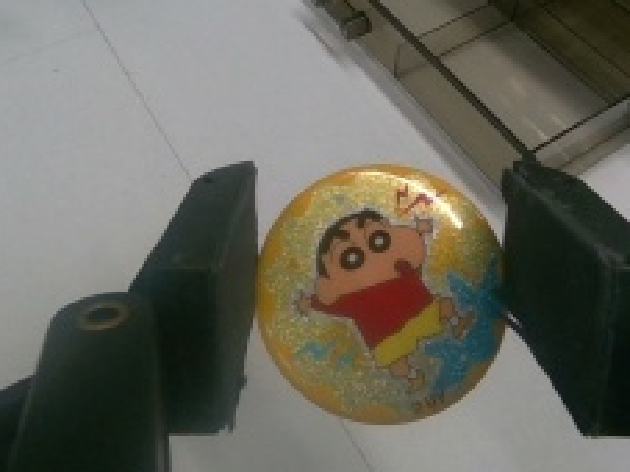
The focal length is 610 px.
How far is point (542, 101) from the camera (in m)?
0.249
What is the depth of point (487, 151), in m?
0.219
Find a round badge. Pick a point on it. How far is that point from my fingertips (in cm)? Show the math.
Where the fingertips would meet: at (377, 212), depth ≈ 11.2 cm
Round badge: at (381, 323), depth ≈ 8.6 cm
Forward = object depth - fingertip depth = 8.6 - 11.2 = -2.6 cm
Right of the fingertips ≈ -0.1 cm
Down from the fingertips ≈ 1.4 cm
Distance = sqrt(forward^2 + right^2 + down^2) = sqrt((-2.6)^2 + (-0.1)^2 + 1.4^2) = 3.0 cm
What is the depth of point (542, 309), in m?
0.080
